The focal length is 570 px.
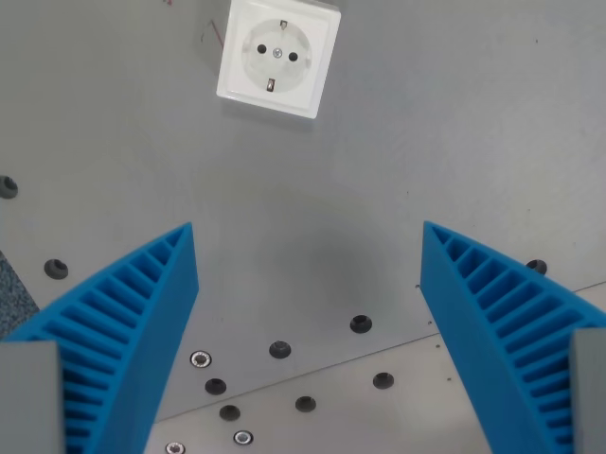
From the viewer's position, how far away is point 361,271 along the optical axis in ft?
1.46

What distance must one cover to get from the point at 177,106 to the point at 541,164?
258 millimetres

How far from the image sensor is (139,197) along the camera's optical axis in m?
0.41

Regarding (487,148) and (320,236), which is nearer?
(487,148)

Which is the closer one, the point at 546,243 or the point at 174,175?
the point at 174,175

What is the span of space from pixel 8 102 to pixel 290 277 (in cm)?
23.0

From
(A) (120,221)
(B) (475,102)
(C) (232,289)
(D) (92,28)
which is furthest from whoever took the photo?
(C) (232,289)

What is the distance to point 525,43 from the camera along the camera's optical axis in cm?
37.5

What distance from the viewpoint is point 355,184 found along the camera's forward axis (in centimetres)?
41.4

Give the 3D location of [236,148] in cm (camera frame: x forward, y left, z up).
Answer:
(40.1, 4.9, 5.9)

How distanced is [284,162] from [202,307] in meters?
0.14

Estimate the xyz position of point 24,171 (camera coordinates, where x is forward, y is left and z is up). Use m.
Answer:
(0.404, 0.197, 0.043)

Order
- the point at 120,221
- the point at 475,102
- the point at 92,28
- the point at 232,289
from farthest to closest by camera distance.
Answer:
the point at 232,289
the point at 120,221
the point at 475,102
the point at 92,28

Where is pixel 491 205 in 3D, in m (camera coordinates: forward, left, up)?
(0.424, -0.137, 0.020)

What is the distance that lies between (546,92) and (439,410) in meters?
0.28

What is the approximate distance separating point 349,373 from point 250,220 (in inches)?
6.37

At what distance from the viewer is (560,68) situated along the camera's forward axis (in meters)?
0.38

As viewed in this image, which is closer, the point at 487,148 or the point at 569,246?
the point at 487,148

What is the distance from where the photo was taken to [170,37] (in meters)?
0.37

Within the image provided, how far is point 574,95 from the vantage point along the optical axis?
0.39 meters

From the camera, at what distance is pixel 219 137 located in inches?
15.62

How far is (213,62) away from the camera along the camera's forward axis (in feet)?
1.23

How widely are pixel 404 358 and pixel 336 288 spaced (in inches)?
3.56
